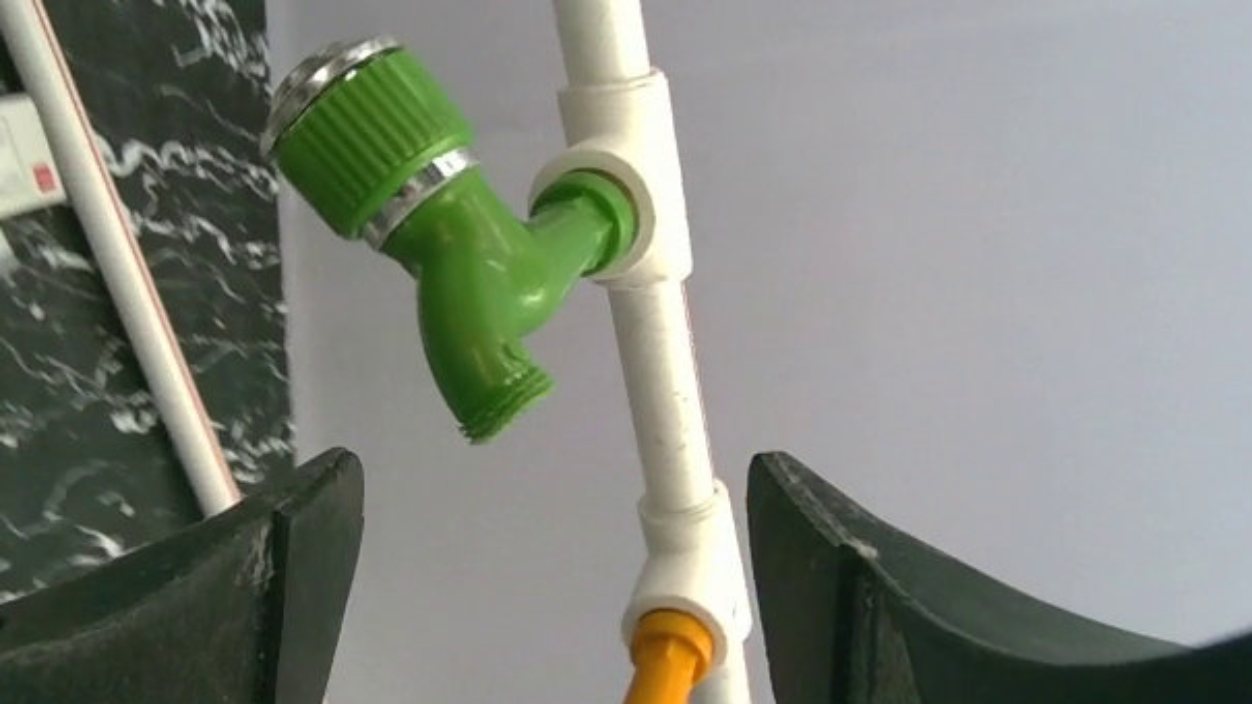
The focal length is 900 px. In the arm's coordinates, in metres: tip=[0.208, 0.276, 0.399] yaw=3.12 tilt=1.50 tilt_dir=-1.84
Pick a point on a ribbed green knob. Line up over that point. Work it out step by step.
Ribbed green knob: pixel (367, 119)
Where the gripper would land: left of the picture
Error right in the picture: about -0.013 m, ignoring height (the point only appears right of the landing spot because of the viewpoint)
Error up in the picture: about 0.069 m
Picture right, in the arm's axes = (cos(yaw), sin(yaw)) = (cos(3.12), sin(3.12)) = (-1.000, 0.022)
Picture up, in the arm's axes = (-sin(yaw), cos(yaw)) = (-0.022, -1.000)
Move = error right * picture right + error up * picture up = -0.013 * (-1.000, 0.022) + 0.069 * (-0.022, -1.000) = (0.011, -0.069) m
Target = tip + move = (0.208, 0.276) + (0.011, -0.069) = (0.219, 0.207) m
Length of the move = sqrt(0.011^2 + (-0.069)^2) = 0.070 m
Lined up already (within 0.02 m)? 0.070 >= 0.02, so no
